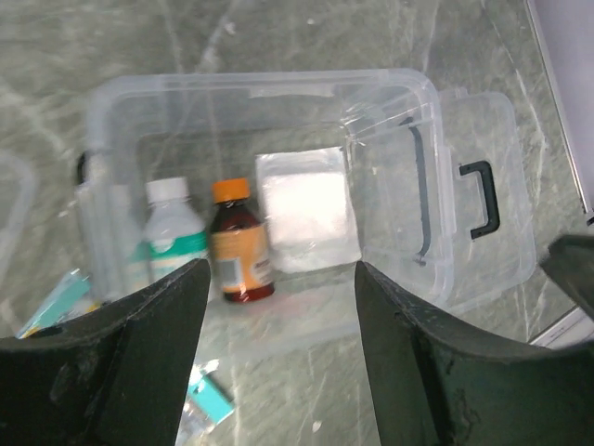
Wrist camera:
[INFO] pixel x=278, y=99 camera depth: 24.4 centimetres
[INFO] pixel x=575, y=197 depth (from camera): 45.9 centimetres
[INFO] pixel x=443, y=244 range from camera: 25.4 centimetres
